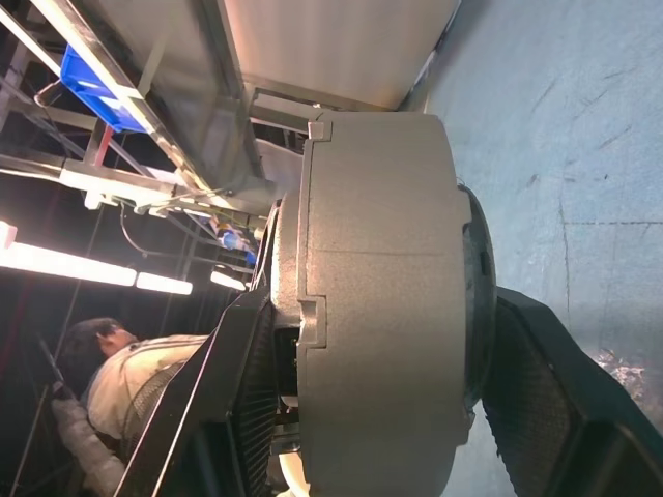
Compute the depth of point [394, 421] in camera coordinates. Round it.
Maybe 0.07 m.
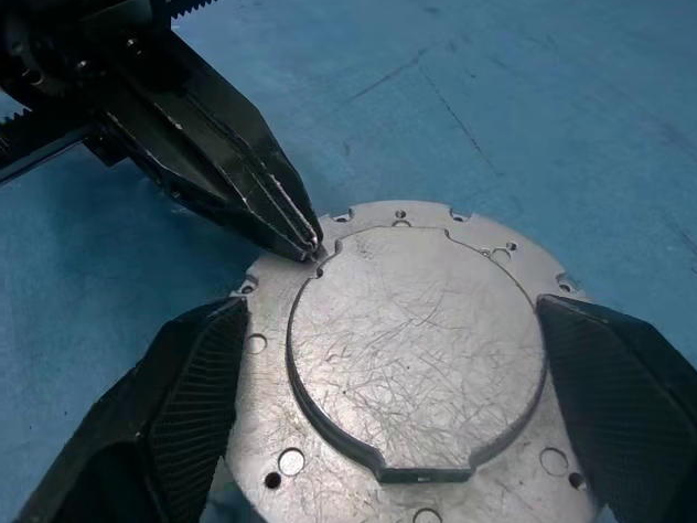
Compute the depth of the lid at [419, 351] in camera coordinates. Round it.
Maybe 0.09 m.
